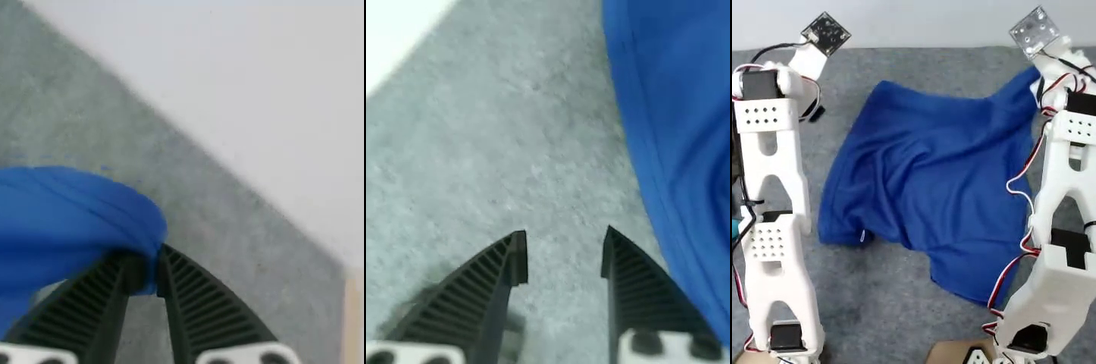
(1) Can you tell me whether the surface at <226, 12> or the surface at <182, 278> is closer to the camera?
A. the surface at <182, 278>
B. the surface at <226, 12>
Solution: A
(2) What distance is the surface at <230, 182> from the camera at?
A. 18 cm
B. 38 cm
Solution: B
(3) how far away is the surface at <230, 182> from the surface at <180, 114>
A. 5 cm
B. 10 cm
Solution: B
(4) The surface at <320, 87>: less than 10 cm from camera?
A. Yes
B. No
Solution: B
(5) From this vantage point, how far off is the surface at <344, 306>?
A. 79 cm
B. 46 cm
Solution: B
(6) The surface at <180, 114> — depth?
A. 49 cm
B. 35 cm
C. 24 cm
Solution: B
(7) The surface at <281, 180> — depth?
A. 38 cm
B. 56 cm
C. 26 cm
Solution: A
